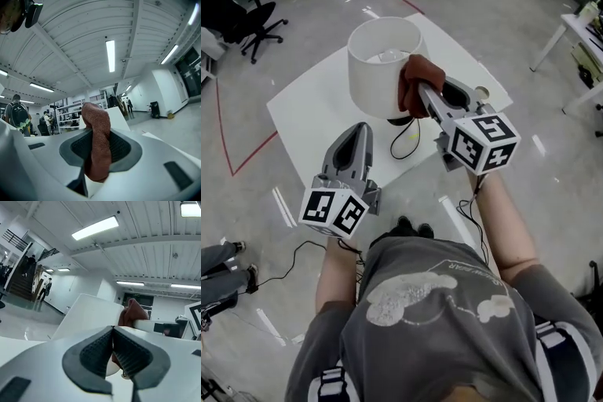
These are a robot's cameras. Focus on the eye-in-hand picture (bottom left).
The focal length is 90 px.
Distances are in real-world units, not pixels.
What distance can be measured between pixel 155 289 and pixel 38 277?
6230 mm

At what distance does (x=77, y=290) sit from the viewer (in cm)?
419.9

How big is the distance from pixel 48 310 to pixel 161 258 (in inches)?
195.69

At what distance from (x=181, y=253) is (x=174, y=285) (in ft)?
4.031

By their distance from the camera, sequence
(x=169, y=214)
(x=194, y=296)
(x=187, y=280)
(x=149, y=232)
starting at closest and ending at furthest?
(x=169, y=214), (x=149, y=232), (x=187, y=280), (x=194, y=296)

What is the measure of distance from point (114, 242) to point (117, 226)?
3.067ft

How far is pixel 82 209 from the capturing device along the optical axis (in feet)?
4.275

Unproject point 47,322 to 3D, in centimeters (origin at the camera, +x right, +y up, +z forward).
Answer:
(-182.4, -78.6, 296.7)

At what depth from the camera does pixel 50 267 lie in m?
5.112

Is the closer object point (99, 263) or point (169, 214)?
point (169, 214)

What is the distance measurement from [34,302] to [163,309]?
640.4 centimetres

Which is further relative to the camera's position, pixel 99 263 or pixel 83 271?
pixel 83 271

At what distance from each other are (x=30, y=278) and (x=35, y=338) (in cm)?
422.1

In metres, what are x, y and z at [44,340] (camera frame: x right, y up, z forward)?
(-1.337, -0.978, 1.997)

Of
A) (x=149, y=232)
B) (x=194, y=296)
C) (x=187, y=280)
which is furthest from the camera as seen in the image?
(x=194, y=296)

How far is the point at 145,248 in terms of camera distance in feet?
6.106

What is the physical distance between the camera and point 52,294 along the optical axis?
528.2cm

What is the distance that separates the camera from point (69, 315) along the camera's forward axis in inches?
8.76

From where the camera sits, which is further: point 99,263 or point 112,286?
point 112,286

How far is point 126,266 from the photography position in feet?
9.867

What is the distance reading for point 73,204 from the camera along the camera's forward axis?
1.201m

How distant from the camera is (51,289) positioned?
216.78 inches

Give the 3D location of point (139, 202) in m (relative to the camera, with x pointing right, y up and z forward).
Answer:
(0.617, 1.647, 0.841)
